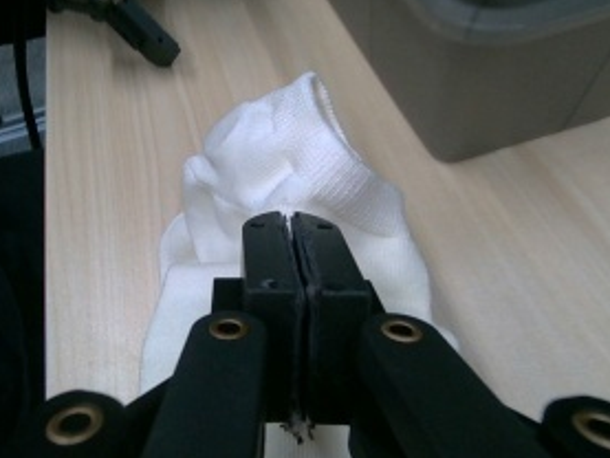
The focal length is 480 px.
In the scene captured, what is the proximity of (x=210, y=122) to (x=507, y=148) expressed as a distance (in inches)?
5.51

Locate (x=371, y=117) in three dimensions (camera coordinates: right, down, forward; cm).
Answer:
(3.1, -5.4, 23.6)

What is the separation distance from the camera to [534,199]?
0.684 ft

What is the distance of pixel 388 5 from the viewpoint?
0.201 metres

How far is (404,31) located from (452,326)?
0.381ft

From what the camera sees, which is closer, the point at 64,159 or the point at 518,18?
the point at 518,18

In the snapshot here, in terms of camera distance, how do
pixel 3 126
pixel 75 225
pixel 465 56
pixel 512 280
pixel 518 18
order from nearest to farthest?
1. pixel 518 18
2. pixel 465 56
3. pixel 512 280
4. pixel 75 225
5. pixel 3 126

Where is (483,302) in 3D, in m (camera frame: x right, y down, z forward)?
(0.065, 0.027, 0.187)

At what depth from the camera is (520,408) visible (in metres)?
0.168

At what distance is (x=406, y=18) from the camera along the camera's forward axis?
189mm

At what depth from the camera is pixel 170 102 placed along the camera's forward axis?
0.827ft

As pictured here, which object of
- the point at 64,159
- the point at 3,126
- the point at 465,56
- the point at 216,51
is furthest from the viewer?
the point at 3,126

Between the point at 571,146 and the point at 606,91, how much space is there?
0.025m

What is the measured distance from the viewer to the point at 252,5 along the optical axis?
11.43 inches

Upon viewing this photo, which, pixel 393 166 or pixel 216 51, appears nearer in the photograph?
pixel 393 166

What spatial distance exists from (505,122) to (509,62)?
3.6cm

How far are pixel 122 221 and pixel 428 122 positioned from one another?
14.3 cm

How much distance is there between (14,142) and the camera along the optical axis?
97.3 centimetres

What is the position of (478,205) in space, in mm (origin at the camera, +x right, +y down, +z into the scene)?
(71, -10, 208)

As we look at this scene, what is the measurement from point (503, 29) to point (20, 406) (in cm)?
26.7

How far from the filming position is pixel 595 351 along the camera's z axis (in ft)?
0.582

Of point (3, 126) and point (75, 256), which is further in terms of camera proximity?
point (3, 126)

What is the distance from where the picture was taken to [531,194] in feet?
0.688
